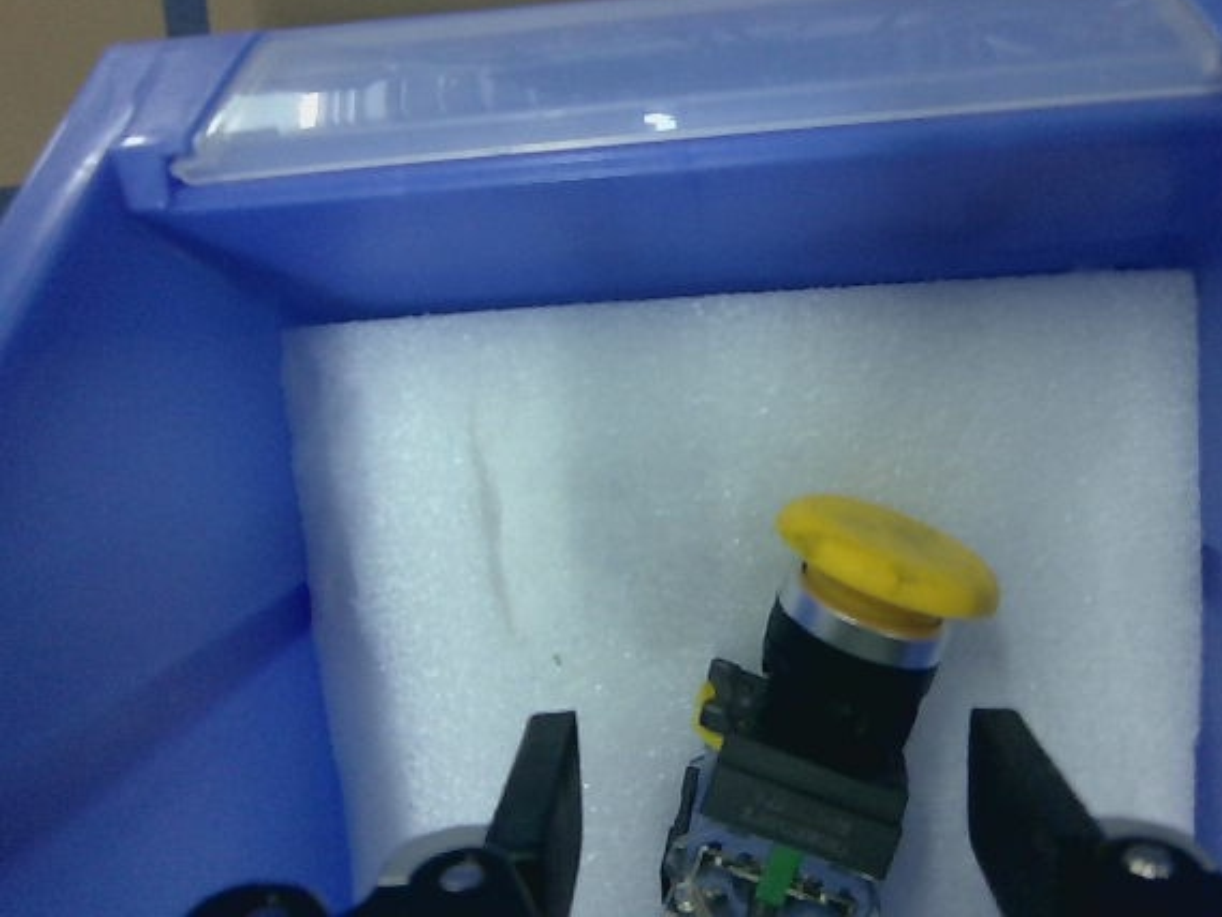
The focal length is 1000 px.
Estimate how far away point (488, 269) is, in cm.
17.8
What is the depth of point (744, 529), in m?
0.189
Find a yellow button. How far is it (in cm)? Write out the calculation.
Position in the image: (881, 563)
Opposite edges: (778, 522), (986, 613)
Size in the image = sqrt((986 - 778)**2 + (613 - 522)**2) = 227 px
Physical size ~ 3.5 cm
Depth = focal length * physical size / size in the image = 1000 * 3.5 / 227 = 15.4 cm
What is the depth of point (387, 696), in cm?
19.8
